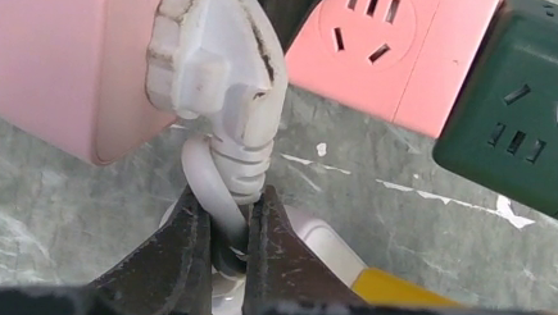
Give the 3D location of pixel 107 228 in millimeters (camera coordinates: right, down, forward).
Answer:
(-82, 34, 265)

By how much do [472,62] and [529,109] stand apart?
0.82 inches

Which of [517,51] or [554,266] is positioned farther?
[554,266]

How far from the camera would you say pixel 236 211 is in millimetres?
119

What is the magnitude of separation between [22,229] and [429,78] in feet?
0.63

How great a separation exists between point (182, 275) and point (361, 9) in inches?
4.23

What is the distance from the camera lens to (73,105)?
99 mm

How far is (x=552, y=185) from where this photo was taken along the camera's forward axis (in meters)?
0.17

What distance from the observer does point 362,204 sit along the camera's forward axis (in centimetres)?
30.9

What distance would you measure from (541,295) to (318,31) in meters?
0.27

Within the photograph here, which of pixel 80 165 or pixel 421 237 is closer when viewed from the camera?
pixel 80 165

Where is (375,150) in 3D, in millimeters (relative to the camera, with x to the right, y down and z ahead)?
(53, -4, 310)

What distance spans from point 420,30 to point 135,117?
3.62 inches

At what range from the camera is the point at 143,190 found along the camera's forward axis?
0.27 metres

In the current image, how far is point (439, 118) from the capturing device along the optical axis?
0.561ft

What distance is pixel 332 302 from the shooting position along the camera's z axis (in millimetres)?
77

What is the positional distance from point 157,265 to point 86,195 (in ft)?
0.61

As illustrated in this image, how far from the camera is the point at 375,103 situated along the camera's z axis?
175mm

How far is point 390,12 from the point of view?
16.4 cm

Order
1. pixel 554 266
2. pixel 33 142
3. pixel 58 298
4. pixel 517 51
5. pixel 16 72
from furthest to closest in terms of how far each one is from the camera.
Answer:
pixel 554 266
pixel 33 142
pixel 517 51
pixel 16 72
pixel 58 298

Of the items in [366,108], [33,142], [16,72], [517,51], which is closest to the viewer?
[16,72]

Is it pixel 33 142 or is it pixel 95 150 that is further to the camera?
pixel 33 142

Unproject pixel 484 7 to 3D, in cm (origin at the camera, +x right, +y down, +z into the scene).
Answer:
(5.8, -4.2, 15.5)
